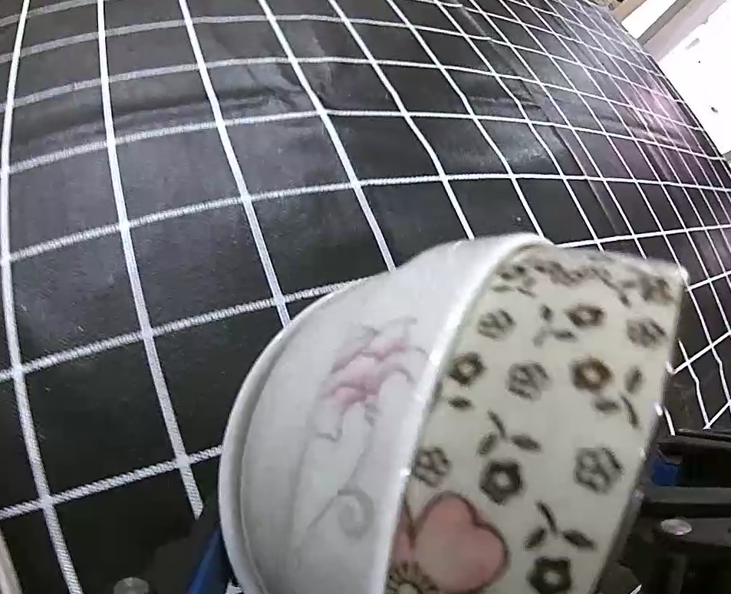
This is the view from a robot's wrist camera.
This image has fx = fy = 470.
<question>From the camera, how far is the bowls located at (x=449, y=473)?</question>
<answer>I'd say 2.2 in.</answer>
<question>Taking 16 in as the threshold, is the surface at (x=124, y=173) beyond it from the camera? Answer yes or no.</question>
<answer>No</answer>
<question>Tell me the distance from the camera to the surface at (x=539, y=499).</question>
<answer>The depth is 2.0 in.</answer>
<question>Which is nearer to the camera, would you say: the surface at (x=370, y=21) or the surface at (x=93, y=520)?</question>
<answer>The surface at (x=93, y=520) is closer.</answer>
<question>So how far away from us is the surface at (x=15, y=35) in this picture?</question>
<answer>Roughly 7.4 in.</answer>
